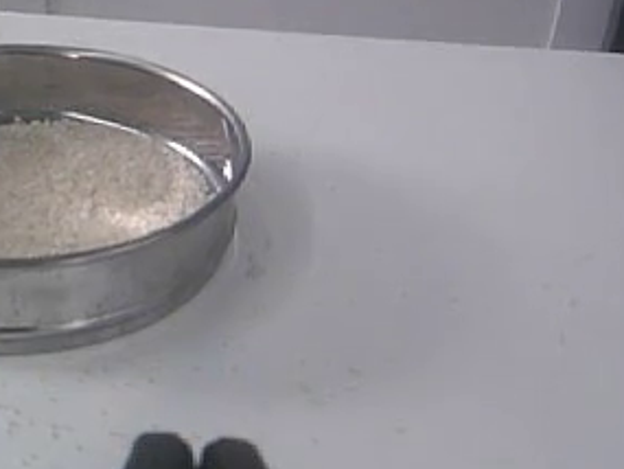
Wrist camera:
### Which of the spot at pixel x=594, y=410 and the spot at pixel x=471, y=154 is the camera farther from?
spot at pixel x=471, y=154

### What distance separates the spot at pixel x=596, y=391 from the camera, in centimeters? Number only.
43.7

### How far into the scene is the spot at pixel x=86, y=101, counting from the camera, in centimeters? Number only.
56.3

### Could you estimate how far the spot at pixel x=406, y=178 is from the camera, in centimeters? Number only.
56.7

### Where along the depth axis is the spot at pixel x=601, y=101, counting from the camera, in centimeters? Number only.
66.8

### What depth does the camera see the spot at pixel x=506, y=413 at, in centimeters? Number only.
42.0

